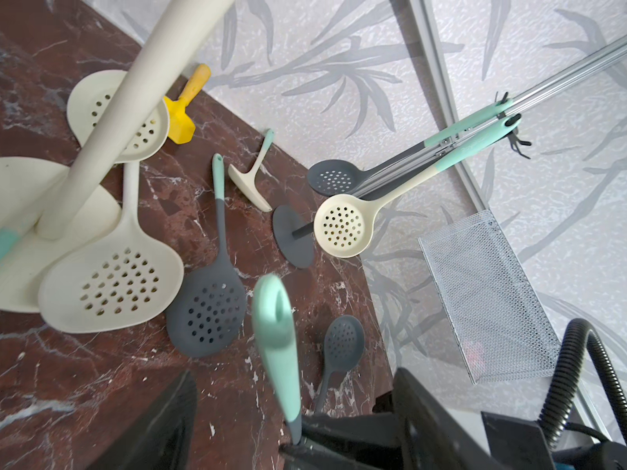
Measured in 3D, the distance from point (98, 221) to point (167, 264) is 3.5 in.
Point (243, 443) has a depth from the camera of 12.4 in.
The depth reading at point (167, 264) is 10.2 in.
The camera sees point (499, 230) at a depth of 28.0 in.
